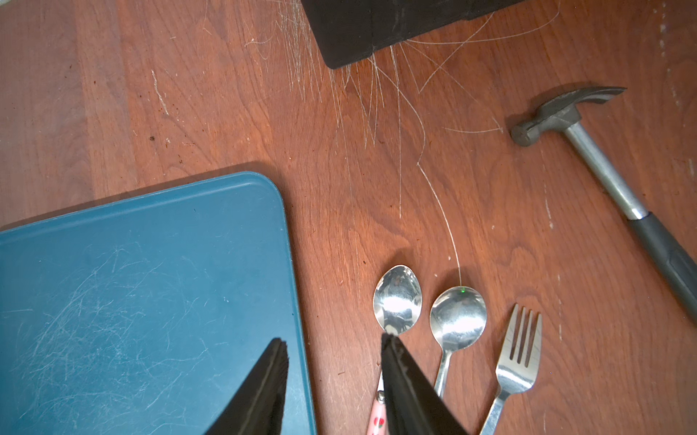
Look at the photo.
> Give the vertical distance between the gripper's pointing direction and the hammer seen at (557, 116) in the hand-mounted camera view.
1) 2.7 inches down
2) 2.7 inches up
2
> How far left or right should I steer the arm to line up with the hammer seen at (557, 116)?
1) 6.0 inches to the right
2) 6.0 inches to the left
1
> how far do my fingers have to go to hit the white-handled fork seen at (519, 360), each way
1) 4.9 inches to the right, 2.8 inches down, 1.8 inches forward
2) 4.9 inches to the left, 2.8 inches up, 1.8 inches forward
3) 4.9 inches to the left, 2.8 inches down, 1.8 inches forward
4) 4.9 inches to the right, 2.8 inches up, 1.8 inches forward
1
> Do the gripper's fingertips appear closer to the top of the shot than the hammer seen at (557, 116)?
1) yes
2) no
2
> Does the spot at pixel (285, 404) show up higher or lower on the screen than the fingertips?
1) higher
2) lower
2
